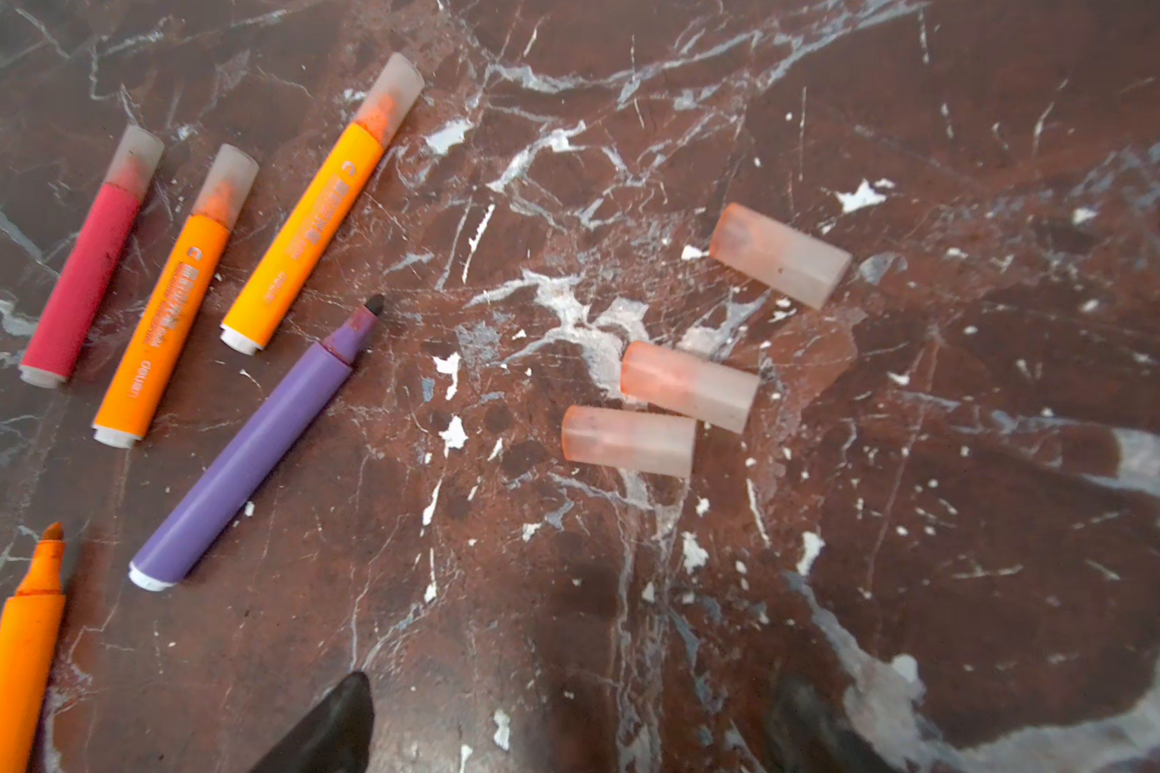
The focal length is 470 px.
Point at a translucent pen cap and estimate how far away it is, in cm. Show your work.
Pixel: (785, 258)
Edges: (715, 228), (837, 283)
Apparent size = sqrt((837 - 715)**2 + (283 - 228)**2) = 134 px
True size ~ 3.6 cm
Depth = focal length * true size / apparent size = 470 * 3.6 / 134 = 12.6 cm
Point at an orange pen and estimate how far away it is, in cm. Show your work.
Pixel: (275, 285)
Edges: (235, 348), (410, 63)
Apparent size = sqrt((410 - 235)**2 + (348 - 63)**2) = 334 px
True size ~ 13.4 cm
Depth = focal length * true size / apparent size = 470 * 13.4 / 334 = 18.9 cm
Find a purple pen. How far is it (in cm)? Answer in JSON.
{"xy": [322, 370], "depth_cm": 16.7}
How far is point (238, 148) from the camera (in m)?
0.24
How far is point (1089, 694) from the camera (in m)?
0.10
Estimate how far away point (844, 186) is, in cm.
14.4
